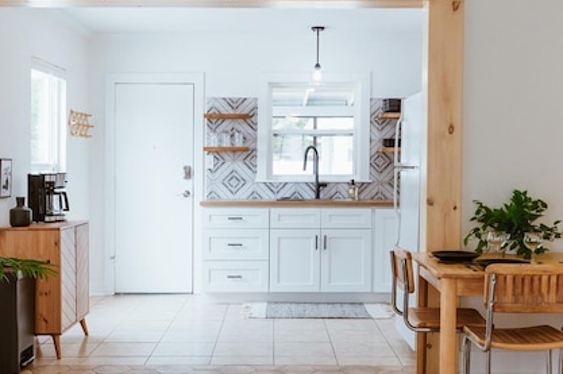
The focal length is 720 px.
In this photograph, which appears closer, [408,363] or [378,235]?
[408,363]

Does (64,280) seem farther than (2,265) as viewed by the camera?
Yes

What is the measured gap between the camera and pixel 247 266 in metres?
6.38

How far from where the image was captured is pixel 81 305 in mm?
4870

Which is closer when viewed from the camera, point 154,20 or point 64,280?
point 64,280

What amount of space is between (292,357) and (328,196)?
2.41 metres

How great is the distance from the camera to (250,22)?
6.06 meters

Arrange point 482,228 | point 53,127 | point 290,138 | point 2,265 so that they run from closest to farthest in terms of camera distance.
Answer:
1. point 2,265
2. point 482,228
3. point 53,127
4. point 290,138

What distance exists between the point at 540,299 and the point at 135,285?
436 centimetres

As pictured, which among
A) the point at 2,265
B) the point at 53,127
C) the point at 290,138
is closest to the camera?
the point at 2,265

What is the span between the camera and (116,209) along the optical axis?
21.9ft

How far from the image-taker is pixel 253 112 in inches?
264

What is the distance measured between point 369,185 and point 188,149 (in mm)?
1718

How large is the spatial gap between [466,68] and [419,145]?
564mm

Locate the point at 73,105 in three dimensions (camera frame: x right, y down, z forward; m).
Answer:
(-1.78, -0.69, 6.12)

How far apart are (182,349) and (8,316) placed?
120cm

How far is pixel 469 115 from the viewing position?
13.7 ft

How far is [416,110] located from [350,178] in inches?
87.4

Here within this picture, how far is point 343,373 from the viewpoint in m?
4.21

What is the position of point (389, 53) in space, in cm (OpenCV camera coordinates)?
(100, -124, 671)

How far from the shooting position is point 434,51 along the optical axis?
412 centimetres

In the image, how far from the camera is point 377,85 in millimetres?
6727

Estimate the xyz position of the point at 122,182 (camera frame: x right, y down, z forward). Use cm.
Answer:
(-148, -4, 669)
